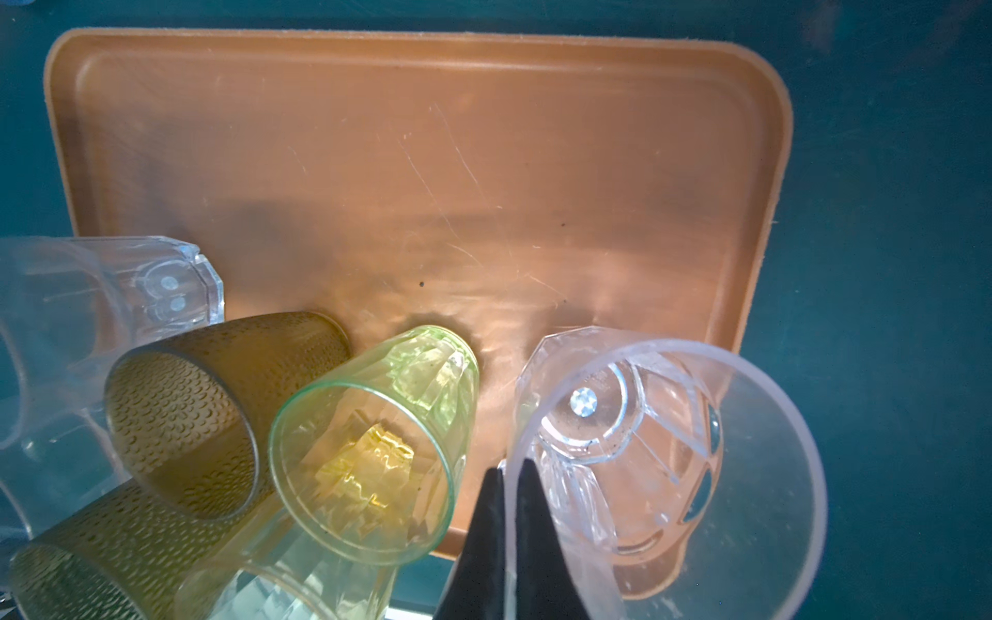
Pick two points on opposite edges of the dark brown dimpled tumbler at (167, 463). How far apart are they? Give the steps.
Actual size ≈ 6.7 cm
Endpoints: (110, 430), (248, 509)
Size in pixels = √((248 − 110)² + (509 − 430)²) = 159 px
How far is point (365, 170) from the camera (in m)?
0.183
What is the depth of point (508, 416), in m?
0.199
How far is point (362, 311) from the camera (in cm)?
20.1
